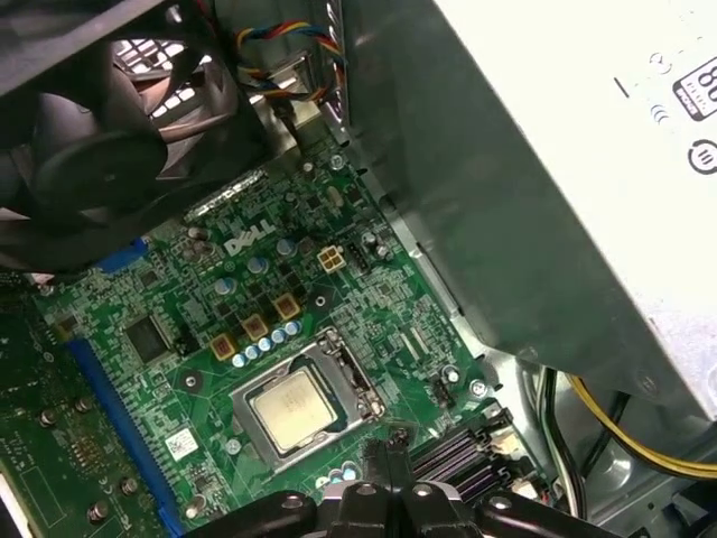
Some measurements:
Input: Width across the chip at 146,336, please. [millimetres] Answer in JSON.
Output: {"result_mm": 15}
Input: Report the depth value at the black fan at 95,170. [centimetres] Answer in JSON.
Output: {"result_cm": 12.1}
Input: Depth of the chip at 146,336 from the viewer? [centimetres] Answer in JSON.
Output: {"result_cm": 21.8}
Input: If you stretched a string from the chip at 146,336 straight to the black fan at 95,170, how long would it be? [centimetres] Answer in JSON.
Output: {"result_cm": 11.8}
